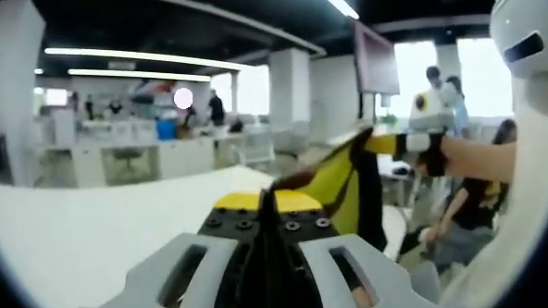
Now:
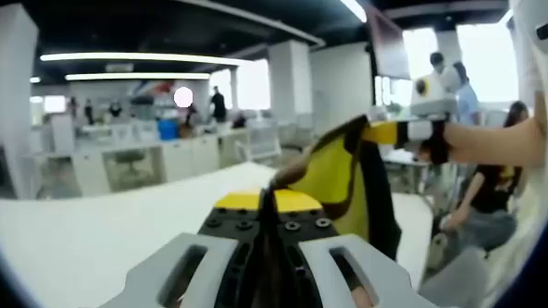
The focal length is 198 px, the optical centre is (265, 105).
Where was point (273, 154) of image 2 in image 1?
[267, 160]
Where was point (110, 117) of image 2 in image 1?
[110, 114]
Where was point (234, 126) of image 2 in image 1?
[231, 130]
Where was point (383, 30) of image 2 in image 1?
[371, 45]
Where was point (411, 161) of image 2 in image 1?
[391, 174]
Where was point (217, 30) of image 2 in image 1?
[220, 34]
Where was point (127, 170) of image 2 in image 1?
[124, 167]
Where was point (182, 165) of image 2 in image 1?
[178, 165]
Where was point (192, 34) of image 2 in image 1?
[195, 37]
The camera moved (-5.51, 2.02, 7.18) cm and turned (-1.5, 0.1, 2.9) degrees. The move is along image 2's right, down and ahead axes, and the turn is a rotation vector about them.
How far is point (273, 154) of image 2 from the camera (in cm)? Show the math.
Same point in image 1: (267, 160)
Lens distortion: small
With the camera's turn undone = (267, 160) rotated by (1.5, -0.1, -2.9) degrees = (269, 154)
Shift in x = 269 - 273 = -4 px, too small to triangulate
Estimated depth: about 256.4 cm
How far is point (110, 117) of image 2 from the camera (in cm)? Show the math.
Same point in image 1: (110, 114)
Lens distortion: too large to triangulate
Estimated depth: about 425.1 cm
